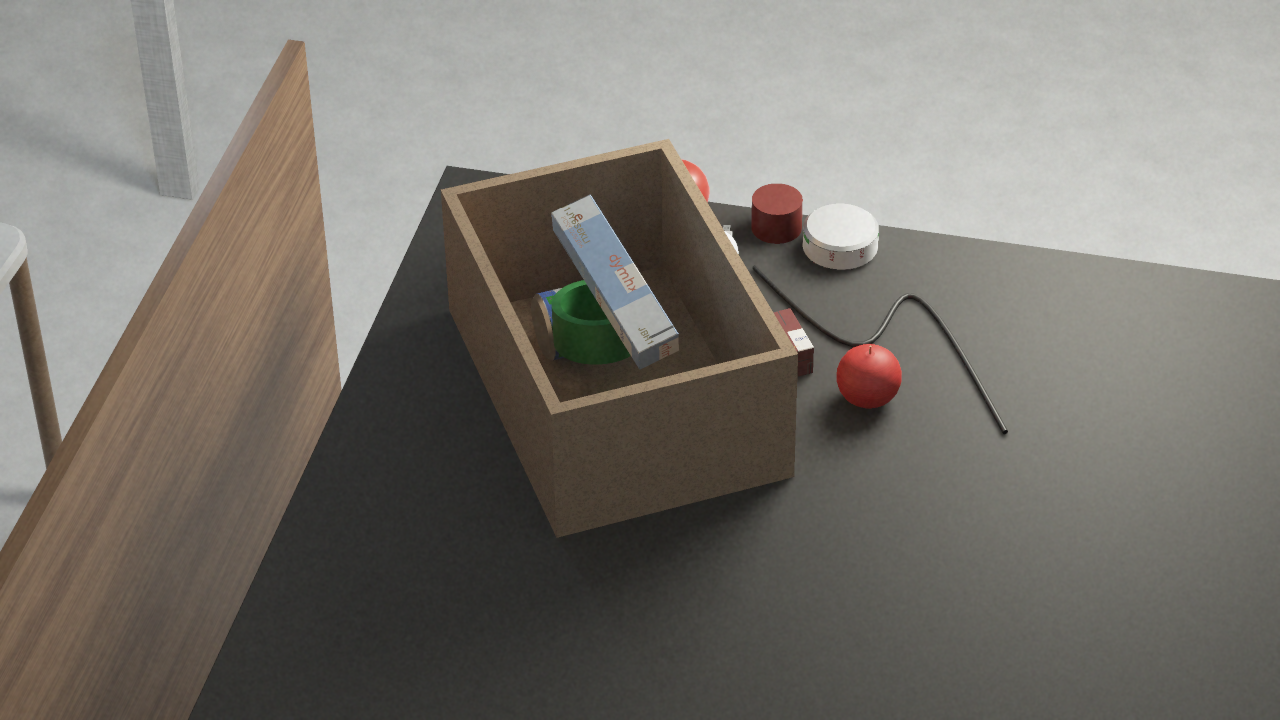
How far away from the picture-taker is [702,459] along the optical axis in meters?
3.00

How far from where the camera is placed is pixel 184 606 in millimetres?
3282

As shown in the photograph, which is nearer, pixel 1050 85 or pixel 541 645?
pixel 541 645

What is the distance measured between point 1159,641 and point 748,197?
1.75 metres

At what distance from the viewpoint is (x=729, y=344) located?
10.268 ft

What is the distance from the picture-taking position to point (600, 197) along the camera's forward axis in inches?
126.83

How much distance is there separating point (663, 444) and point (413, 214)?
159.8cm

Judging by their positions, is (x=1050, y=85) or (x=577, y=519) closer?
(x=577, y=519)

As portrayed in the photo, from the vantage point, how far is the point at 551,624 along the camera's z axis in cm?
290.8

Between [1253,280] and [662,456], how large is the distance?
75.7 centimetres

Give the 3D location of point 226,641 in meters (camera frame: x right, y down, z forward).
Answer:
(-0.406, 0.277, 2.896)

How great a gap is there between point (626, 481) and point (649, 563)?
0.09 m

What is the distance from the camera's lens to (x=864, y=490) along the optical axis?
304.6cm

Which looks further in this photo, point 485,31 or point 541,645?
point 485,31

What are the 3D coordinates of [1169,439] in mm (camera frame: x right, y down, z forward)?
(557, 84, 3098)

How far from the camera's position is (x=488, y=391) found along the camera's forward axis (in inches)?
124.51

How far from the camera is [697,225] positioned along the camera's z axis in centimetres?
314.1
